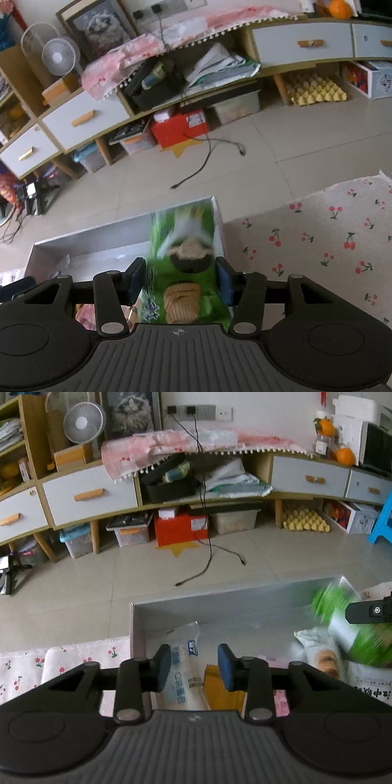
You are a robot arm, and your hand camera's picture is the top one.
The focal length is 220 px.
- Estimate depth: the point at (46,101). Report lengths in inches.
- 30.1in
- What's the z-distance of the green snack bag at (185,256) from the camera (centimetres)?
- 11.1cm
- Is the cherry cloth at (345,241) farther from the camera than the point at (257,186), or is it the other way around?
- The point at (257,186)
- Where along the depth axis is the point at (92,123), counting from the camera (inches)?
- 32.2in
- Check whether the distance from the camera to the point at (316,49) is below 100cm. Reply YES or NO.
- YES
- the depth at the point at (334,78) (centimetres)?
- 92.7cm
